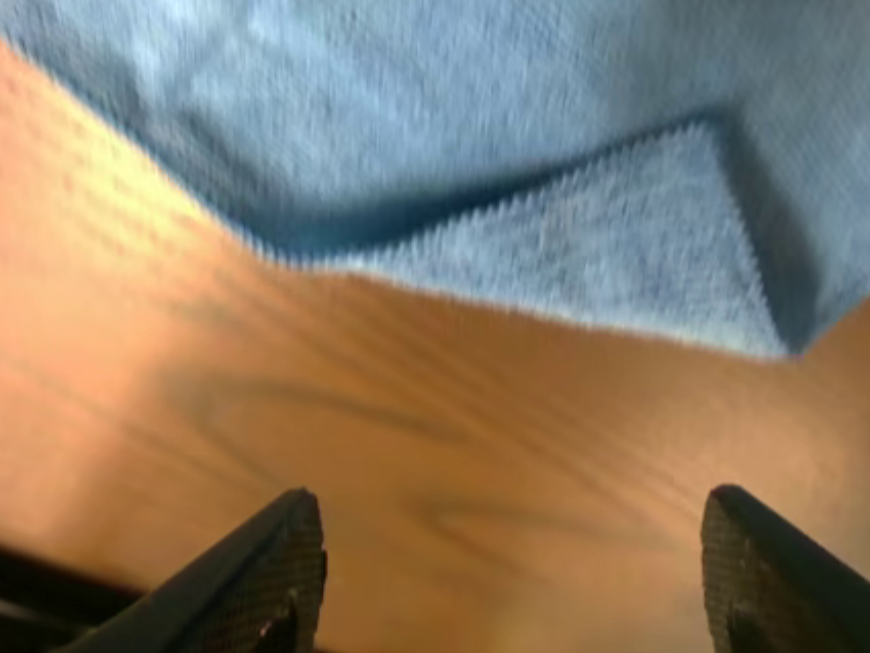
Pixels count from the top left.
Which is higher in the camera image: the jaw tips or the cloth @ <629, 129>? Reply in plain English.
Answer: The cloth @ <629, 129> is higher in the camera image.
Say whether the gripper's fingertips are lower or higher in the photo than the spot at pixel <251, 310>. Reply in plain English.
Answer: In the photo, the gripper's fingertips appear lower than the spot at pixel <251, 310>.
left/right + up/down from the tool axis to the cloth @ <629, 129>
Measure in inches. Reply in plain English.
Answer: Slide 1.1 inches right and 1.7 inches up.
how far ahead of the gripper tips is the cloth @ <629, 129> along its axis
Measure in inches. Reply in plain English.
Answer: About 3.2 inches.
